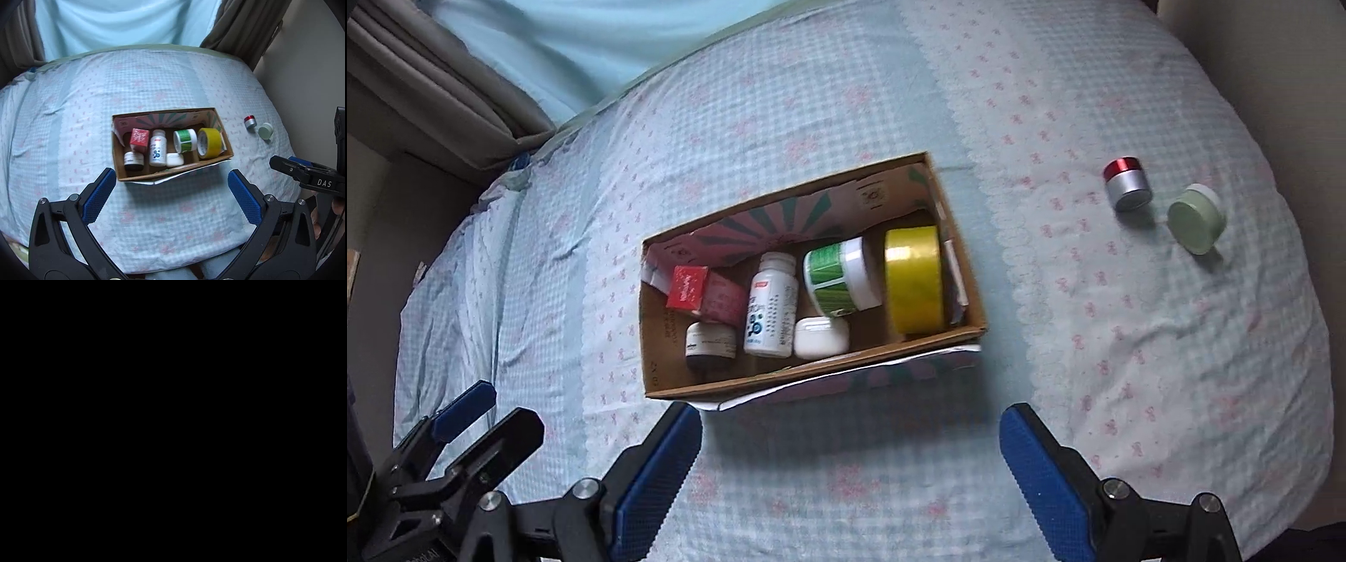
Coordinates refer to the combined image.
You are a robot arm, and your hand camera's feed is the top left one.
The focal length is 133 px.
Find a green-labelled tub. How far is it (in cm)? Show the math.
Position in the image: (185, 141)
Opposite edges: (183, 129), (187, 151)
Span in pixels = √((187 − 183)² + (151 − 129)²) = 22 px
True span ≈ 6.6 cm
Depth = focal length × true span ÷ span in pixels = 133 × 6.6 ÷ 22 = 39.9 cm
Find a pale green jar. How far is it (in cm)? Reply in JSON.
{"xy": [265, 131], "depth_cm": 48.8}
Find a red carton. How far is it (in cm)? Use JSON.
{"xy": [139, 137], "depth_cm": 31.1}
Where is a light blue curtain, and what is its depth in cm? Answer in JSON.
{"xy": [120, 23], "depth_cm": 62.2}
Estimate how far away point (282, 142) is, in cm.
53.5
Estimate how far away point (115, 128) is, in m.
0.33
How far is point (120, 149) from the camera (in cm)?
34.8
